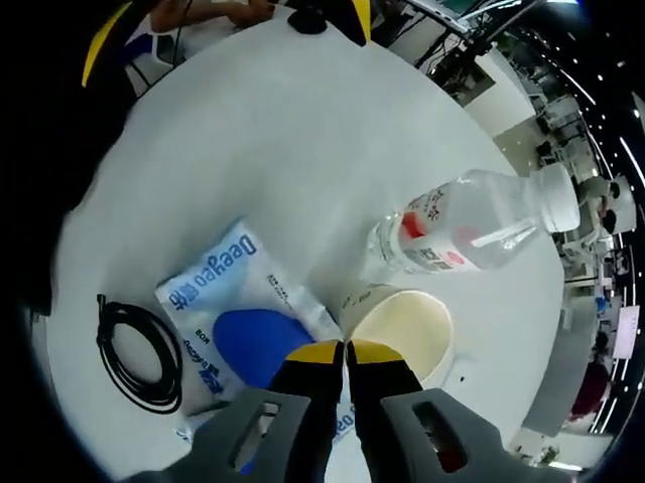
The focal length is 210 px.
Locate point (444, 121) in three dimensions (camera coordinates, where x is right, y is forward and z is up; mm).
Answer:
(189, 305, 226)

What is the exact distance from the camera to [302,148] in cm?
20.9

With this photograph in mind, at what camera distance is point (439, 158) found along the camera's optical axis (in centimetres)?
27.7

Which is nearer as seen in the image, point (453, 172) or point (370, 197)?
point (370, 197)

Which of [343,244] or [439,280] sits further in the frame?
[439,280]

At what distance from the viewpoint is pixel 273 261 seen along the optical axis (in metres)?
0.17

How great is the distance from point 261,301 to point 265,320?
0.053 feet

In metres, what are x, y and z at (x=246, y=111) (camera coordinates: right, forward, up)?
(-0.108, 0.194, 0.156)

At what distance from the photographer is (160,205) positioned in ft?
0.50

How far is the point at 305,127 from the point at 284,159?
2.02 inches

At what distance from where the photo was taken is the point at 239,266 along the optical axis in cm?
15.6

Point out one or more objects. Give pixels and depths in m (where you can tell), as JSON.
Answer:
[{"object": "clear water bottle", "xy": [465, 226]}, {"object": "coiled black cable", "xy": [136, 342]}, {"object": "pale paper cup", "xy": [405, 324], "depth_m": 0.126}]

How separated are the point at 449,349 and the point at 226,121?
1.293ft

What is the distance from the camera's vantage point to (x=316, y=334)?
17.2 cm

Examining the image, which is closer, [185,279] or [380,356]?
[380,356]

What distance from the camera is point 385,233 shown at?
0.18 metres

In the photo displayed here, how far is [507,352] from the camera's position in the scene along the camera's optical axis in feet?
0.94

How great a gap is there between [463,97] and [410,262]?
6.815 feet
